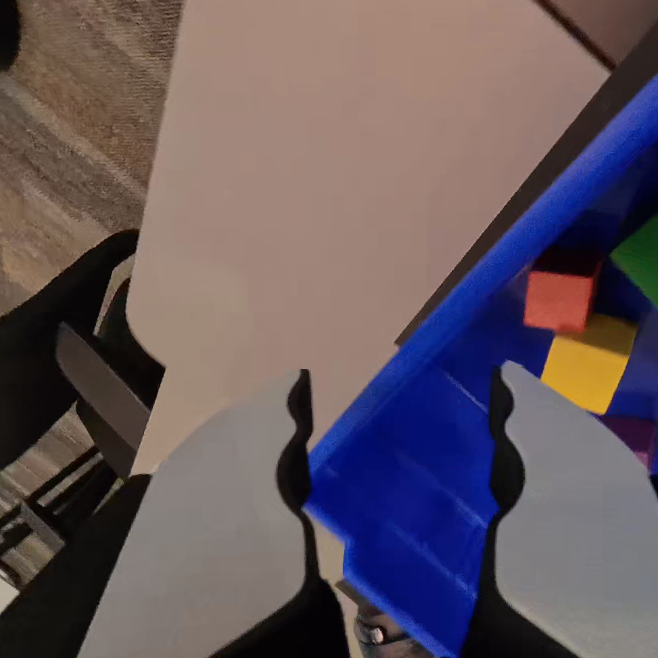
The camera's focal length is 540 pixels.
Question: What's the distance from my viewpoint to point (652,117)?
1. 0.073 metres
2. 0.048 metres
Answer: 1. 0.073 metres

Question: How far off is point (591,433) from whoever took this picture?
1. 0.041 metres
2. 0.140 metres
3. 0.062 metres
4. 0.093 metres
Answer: 4. 0.093 metres

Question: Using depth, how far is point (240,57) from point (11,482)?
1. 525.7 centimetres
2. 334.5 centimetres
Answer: 2. 334.5 centimetres

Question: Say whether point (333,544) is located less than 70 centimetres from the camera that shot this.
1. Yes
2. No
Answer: 1. Yes

